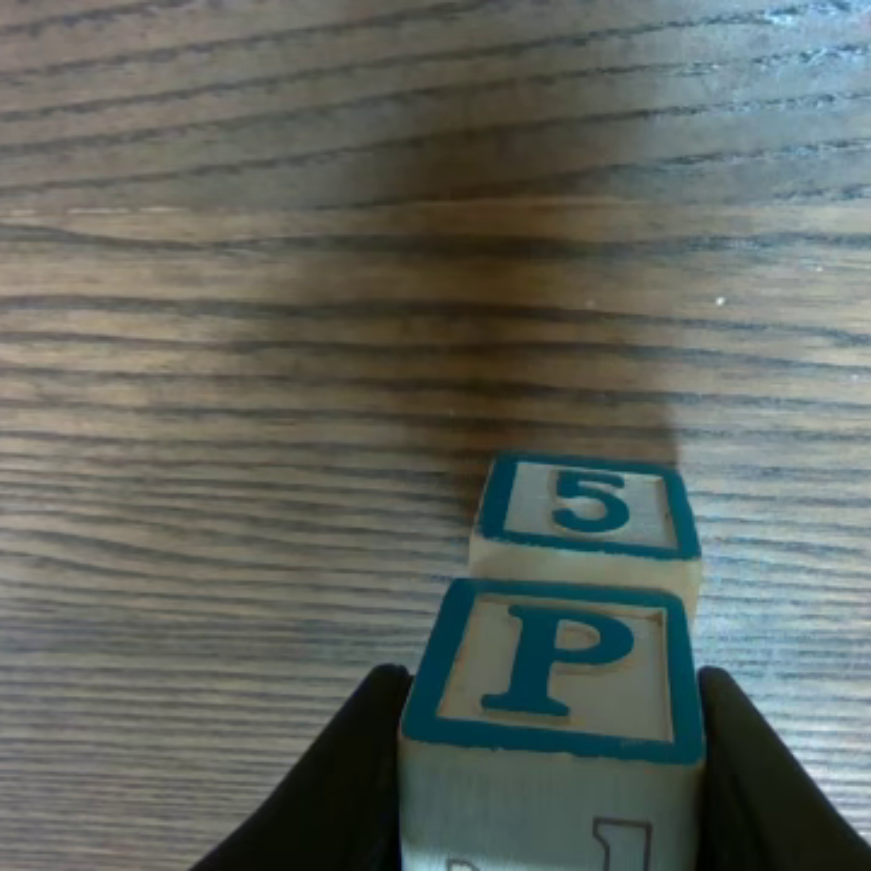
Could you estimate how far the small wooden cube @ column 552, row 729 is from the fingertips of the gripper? 0.020 m
